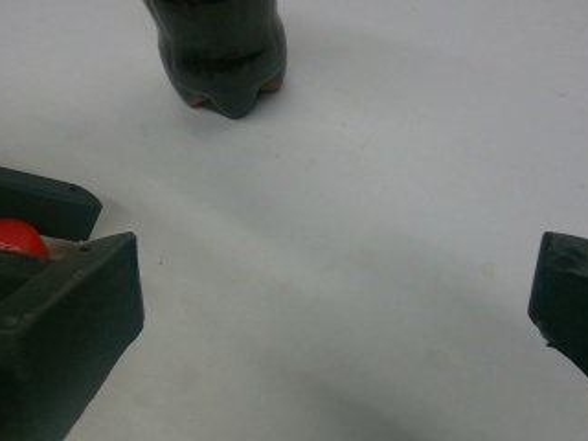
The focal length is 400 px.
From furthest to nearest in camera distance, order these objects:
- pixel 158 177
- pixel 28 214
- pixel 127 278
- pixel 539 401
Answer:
pixel 158 177
pixel 28 214
pixel 539 401
pixel 127 278

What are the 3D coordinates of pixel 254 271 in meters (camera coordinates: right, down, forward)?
(-0.016, 0.020, 0.159)

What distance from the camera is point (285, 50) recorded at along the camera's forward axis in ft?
0.656

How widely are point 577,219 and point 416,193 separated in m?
0.067

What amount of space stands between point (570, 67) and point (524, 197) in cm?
10.4

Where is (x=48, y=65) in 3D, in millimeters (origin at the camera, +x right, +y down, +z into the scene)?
(-147, -93, 240)

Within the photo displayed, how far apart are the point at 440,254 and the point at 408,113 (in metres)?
0.082

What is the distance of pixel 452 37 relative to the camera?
9.41 inches

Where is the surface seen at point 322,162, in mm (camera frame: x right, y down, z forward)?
(14, -27, 188)

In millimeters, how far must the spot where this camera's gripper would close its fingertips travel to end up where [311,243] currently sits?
53

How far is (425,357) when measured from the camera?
0.138m

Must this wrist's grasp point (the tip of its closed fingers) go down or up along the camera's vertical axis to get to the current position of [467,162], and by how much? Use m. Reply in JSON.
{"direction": "up", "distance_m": 0.033}

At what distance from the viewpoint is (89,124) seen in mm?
210

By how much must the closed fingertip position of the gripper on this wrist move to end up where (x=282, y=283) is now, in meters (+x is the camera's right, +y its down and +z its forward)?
(-0.014, 0.018, 0.043)

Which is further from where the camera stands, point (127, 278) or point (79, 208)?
point (79, 208)

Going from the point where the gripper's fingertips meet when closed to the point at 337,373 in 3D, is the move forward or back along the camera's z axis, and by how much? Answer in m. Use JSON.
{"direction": "forward", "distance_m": 0.024}

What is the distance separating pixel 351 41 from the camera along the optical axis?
241 millimetres

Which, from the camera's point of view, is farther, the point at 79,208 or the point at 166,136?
the point at 166,136

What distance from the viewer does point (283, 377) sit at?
0.137 meters

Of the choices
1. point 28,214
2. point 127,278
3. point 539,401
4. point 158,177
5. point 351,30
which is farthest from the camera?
point 351,30

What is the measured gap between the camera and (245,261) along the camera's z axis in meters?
0.162

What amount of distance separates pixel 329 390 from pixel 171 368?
0.055m

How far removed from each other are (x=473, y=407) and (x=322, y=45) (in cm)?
20.4

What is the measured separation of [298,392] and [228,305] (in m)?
0.041

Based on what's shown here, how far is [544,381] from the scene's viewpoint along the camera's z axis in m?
0.132

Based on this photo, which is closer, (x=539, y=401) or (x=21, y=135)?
(x=539, y=401)

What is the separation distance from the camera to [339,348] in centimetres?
14.1
